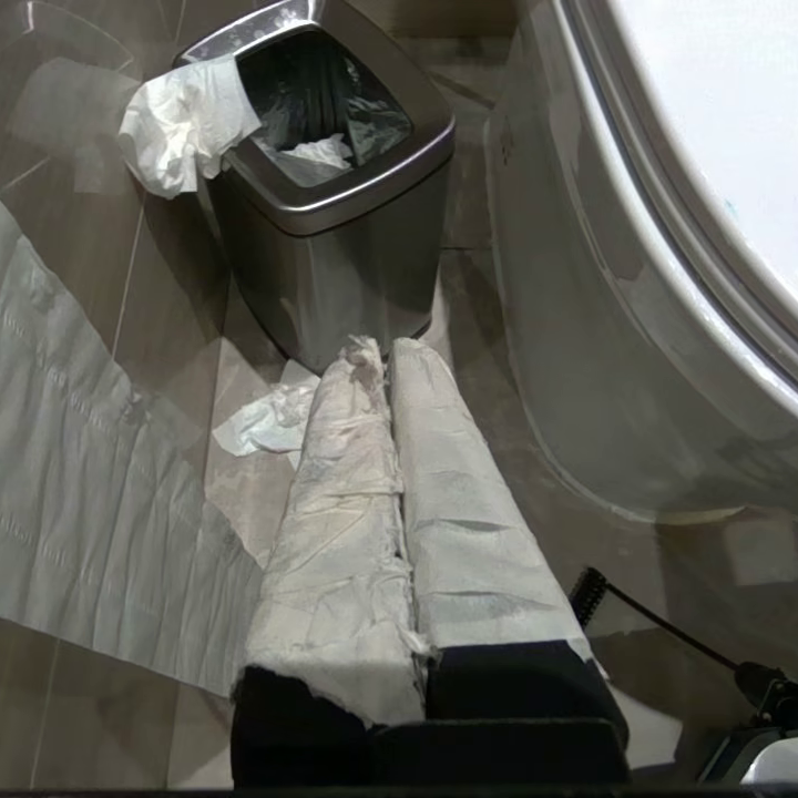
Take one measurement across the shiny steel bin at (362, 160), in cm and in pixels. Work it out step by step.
True span ≈ 22.0 cm
Edge pixels: (213, 215), (454, 128)
Apparent span = √((454 - 213)² + (215 - 128)²) = 256 px
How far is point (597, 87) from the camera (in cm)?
40.2
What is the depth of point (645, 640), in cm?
66.1
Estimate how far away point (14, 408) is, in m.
0.215
